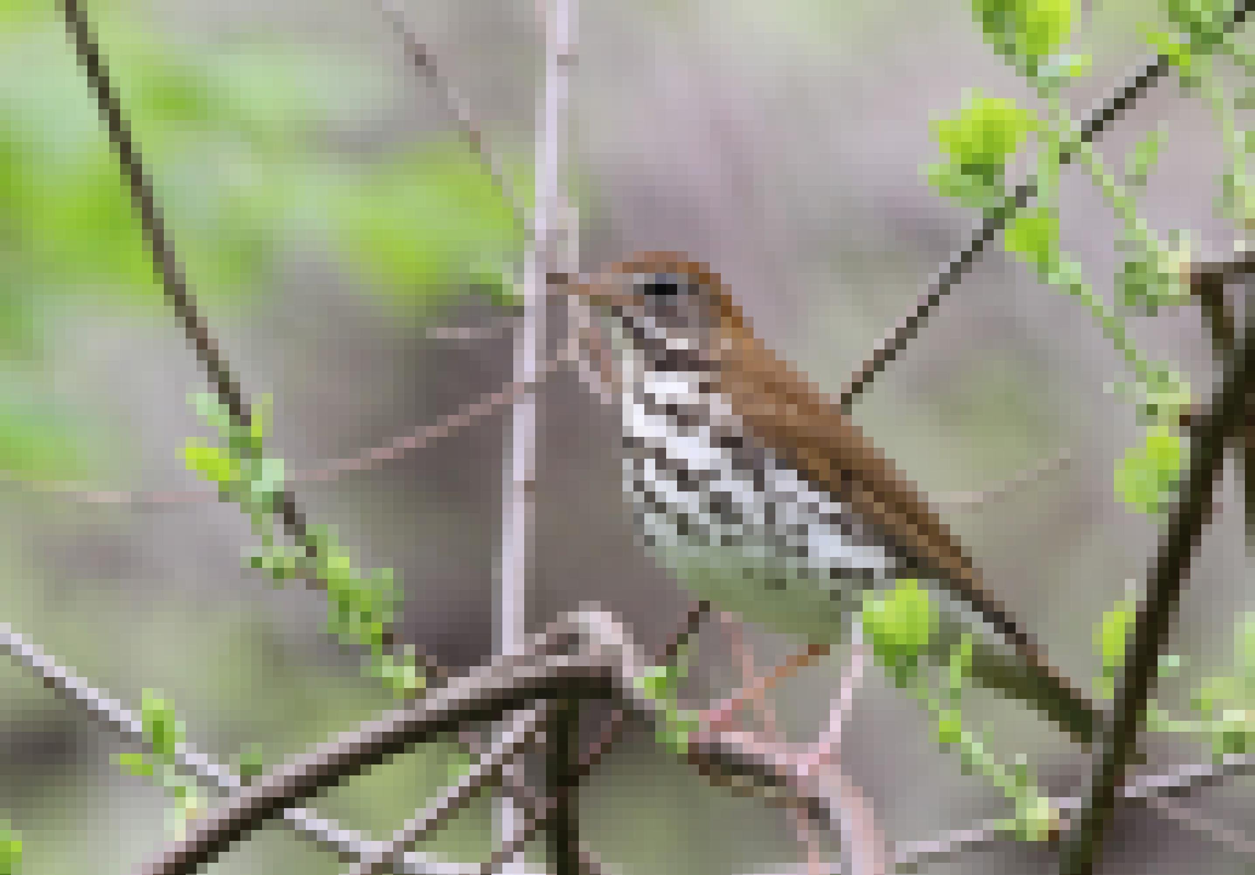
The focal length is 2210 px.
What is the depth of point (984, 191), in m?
0.39
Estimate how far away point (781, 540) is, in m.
0.56
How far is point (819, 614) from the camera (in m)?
0.56
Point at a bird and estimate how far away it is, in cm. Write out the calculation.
Pixel: (773, 477)
Edges: (555, 278), (1090, 741)
Span in pixels = sqrt((1090 - 555)^2 + (741 - 278)^2) = 708 px
Actual span ≈ 18.0 cm
Distance = focal length * actual span / span in pixels = 2210 * 18.0 / 708 = 56.2 cm
